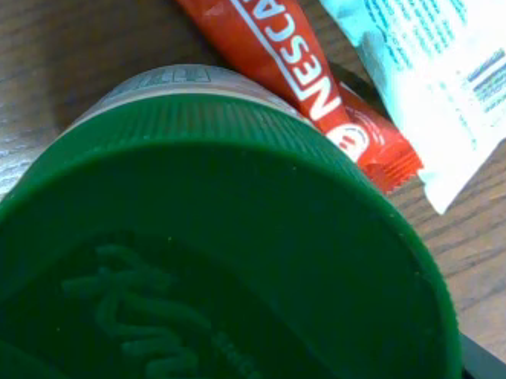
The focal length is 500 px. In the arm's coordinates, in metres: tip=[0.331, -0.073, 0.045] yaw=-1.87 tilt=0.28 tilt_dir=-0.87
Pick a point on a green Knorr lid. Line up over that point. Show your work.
Green Knorr lid: pixel (194, 281)
Where the gripper would land: (153, 237)
Offset right in the picture ≈ -0.002 m
Offset up in the picture ≈ 0.024 m, ignoring height (the point only appears below the landing spot because of the viewpoint)
Picture right, in the arm's axes = (cos(yaw), sin(yaw)) = (cos(-1.87), sin(-1.87)) = (-0.295, -0.956)
Picture up, in the arm's axes = (-sin(yaw), cos(yaw)) = (0.956, -0.295)
Move = offset right * picture right + offset up * picture up = -0.002 * (-0.295, -0.956) + 0.024 * (0.956, -0.295) = (0.024, -0.005) m
Goal = tip + move = (0.331, -0.073) + (0.024, -0.005) = (0.355, -0.078) m
Distance to move = sqrt(0.024^2 + (-0.005)^2) = 0.025 m
Lined up before moving (within 0.02 m)? 0.025 >= 0.02, so no
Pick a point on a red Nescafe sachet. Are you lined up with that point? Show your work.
Red Nescafe sachet: pixel (263, 20)
Where the gripper would land: (153, 237)
Offset right in the picture ≈ 0.027 m
Offset up in the picture ≈ 0.063 m
Picture right, in the arm's axes = (cos(yaw), sin(yaw)) = (cos(-1.87), sin(-1.87)) = (-0.295, -0.956)
Picture up, in the arm's axes = (-sin(yaw), cos(yaw)) = (0.956, -0.295)
Move = offset right * picture right + offset up * picture up = 0.027 * (-0.295, -0.956) + 0.063 * (0.956, -0.295) = (0.052, -0.044) m
Goal = tip + move = (0.331, -0.073) + (0.052, -0.044) = (0.383, -0.117) m
Distance to move = sqrt(0.052^2 + (-0.044)^2) = 0.068 m
Lined up (within 0.02 m)? 0.068 >= 0.02, so no
